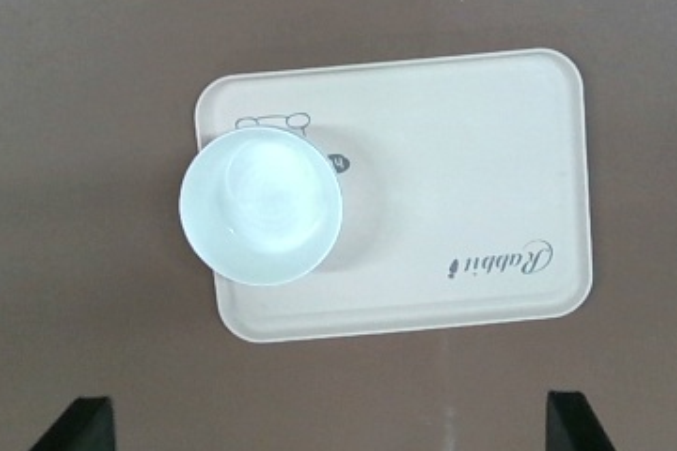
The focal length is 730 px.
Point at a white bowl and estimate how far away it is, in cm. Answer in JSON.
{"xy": [258, 203], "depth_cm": 57.4}
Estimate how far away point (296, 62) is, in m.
0.575
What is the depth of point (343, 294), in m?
0.599
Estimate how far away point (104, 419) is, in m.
0.146
